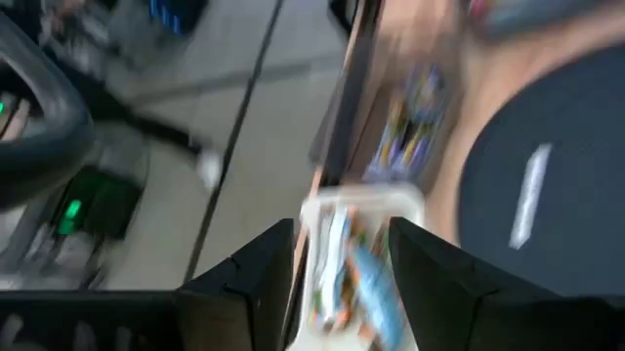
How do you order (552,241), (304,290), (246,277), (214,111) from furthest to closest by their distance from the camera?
(214,111)
(304,290)
(552,241)
(246,277)

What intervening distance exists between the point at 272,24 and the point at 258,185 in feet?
3.953

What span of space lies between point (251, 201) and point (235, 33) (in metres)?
1.451

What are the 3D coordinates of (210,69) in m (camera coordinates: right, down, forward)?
(-0.823, -0.863, 2.487)

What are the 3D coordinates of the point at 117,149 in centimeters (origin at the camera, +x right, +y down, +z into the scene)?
(-184.7, -27.4, 294.1)

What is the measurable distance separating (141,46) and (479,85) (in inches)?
147.41

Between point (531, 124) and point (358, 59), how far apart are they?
24.5 cm

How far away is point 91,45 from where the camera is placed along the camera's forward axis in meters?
3.212

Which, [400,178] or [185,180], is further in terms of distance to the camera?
[185,180]

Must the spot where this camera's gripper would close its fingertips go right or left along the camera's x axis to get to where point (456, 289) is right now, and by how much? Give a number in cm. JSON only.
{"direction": "right", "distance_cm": 1.9}

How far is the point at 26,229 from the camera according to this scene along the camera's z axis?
2.214 m

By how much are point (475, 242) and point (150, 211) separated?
8.069 ft

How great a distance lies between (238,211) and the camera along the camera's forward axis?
179.3 cm

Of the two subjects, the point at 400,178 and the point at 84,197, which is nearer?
the point at 400,178

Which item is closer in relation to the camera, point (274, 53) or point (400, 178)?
point (400, 178)

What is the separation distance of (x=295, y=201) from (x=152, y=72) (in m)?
2.407

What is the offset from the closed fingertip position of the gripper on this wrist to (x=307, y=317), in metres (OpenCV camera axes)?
(-0.018, 0.130, 0.230)

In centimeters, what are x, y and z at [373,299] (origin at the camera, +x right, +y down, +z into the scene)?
(5.9, 12.1, 31.5)

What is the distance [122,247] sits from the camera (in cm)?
240.8

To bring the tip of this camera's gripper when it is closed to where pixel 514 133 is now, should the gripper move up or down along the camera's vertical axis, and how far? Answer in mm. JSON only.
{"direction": "up", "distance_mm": 68}

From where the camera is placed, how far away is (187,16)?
289.9 centimetres

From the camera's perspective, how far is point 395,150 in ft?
1.258

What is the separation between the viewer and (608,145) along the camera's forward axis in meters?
0.285

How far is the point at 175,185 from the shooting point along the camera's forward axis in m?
2.262

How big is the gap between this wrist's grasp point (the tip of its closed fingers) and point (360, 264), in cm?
23.9

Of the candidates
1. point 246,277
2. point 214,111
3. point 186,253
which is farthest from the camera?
point 214,111

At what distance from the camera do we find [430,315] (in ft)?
0.252
